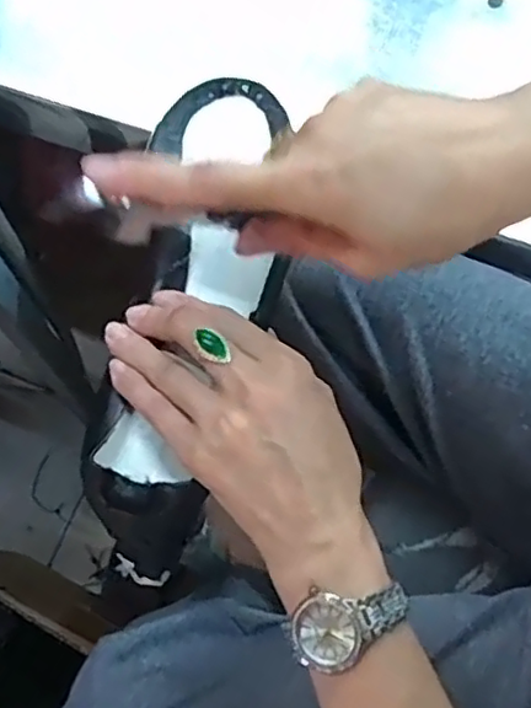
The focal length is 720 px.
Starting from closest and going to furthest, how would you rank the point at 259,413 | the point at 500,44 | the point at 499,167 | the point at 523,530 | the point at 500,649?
the point at 499,167
the point at 259,413
the point at 500,649
the point at 523,530
the point at 500,44

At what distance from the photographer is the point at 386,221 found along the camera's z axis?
0.273 metres

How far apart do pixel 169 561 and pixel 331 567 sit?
0.535 ft

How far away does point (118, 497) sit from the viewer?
0.325 metres

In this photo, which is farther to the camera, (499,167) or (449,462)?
(449,462)

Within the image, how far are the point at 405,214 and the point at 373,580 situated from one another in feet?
0.501

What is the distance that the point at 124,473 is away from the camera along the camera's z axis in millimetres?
328

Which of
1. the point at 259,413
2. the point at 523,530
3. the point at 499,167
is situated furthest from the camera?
the point at 523,530

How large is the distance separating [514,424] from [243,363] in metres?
0.258

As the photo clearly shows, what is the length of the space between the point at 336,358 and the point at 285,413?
226mm

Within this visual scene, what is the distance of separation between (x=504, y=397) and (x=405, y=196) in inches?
10.34

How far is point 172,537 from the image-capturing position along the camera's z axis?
1.408 ft

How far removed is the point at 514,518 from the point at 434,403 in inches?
3.74

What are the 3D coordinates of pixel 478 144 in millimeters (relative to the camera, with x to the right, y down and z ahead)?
(77, -76, 270)

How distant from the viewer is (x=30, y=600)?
2.807 ft

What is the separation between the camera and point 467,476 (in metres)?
0.508

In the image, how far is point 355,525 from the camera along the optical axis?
315mm

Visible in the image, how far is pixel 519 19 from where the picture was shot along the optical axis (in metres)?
0.586

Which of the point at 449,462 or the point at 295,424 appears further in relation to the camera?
the point at 449,462

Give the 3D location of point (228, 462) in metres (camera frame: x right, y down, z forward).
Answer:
(-0.016, 0.046, 0.301)

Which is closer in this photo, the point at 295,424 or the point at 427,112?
the point at 427,112

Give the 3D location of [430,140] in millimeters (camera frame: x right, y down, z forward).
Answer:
(60, -78, 271)

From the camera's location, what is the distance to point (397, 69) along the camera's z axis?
23.33 inches
